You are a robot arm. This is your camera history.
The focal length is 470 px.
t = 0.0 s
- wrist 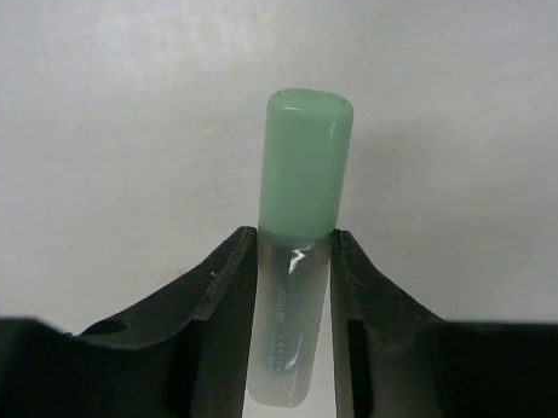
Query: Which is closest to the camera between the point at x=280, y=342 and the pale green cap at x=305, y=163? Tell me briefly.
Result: Pretty sure it's the pale green cap at x=305, y=163.
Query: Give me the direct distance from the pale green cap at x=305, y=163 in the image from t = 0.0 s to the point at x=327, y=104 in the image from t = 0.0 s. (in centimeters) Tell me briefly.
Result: Around 1.8 cm, point to point.
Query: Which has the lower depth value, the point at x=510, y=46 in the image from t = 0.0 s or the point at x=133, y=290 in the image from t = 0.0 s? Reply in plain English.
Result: Going with the point at x=510, y=46 in the image from t = 0.0 s.
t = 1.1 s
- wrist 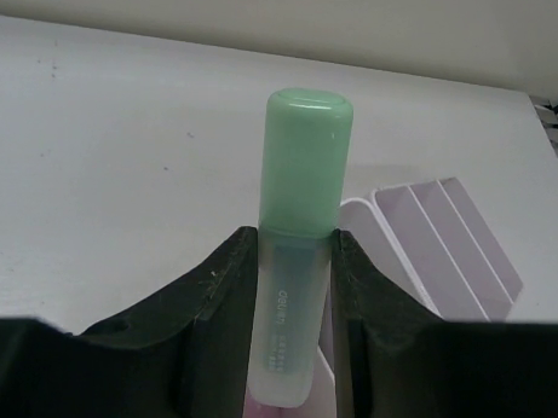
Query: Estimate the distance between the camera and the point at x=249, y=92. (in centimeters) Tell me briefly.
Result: 39.2 cm or so.
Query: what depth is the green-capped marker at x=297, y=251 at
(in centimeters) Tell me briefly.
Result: Estimated at 14.8 cm.
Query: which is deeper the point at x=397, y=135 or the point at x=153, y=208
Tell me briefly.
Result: The point at x=397, y=135 sits farther back.
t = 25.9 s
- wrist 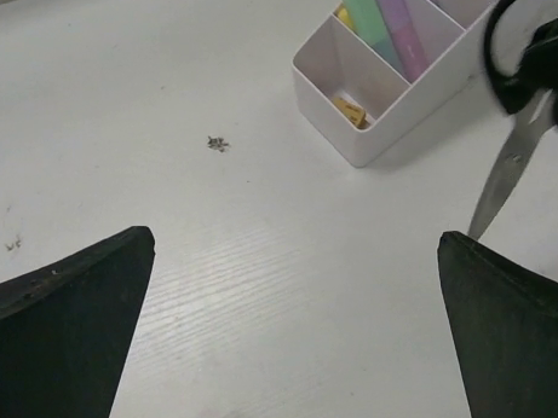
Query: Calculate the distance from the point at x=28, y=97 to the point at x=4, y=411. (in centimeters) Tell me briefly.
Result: I'd say 47.1 cm.
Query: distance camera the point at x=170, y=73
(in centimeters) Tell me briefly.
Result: It's roughly 47.6 cm from the lens.
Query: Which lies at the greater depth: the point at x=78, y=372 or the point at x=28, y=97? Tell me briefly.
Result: The farther one is the point at x=28, y=97.
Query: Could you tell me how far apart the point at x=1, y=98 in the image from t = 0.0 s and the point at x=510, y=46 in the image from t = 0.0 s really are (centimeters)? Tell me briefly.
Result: Roughly 23.4 cm in a straight line.
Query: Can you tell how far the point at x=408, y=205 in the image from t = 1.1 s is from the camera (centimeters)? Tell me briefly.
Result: Close to 26.6 cm.
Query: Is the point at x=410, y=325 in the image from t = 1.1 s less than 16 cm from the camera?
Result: yes
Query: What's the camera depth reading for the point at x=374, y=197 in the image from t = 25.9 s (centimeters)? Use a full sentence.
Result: The camera is 41.1 cm from the point at x=374, y=197 in the image from t = 25.9 s.
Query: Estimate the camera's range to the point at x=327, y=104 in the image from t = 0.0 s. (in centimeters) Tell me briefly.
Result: Roughly 13.3 cm.
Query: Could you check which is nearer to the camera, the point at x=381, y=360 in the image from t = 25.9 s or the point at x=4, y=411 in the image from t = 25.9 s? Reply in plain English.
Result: Looks like the point at x=4, y=411 in the image from t = 25.9 s.
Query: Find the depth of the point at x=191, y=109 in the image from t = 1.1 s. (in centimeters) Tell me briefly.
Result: Its depth is about 36.3 cm.
